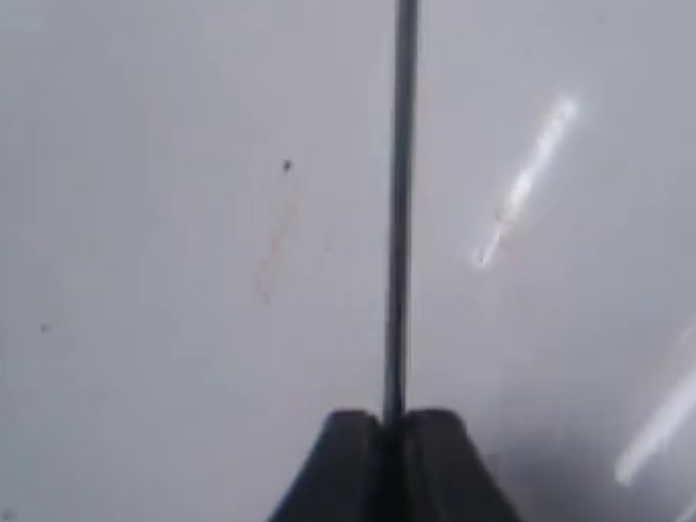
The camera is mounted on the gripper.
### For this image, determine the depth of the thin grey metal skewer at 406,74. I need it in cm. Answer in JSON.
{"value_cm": 14.2}

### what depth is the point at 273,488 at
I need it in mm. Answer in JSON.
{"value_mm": 147}

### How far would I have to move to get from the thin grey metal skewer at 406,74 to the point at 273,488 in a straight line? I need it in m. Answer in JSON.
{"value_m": 0.062}

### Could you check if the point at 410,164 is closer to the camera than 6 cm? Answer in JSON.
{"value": false}

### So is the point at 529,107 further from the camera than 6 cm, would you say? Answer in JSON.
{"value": true}

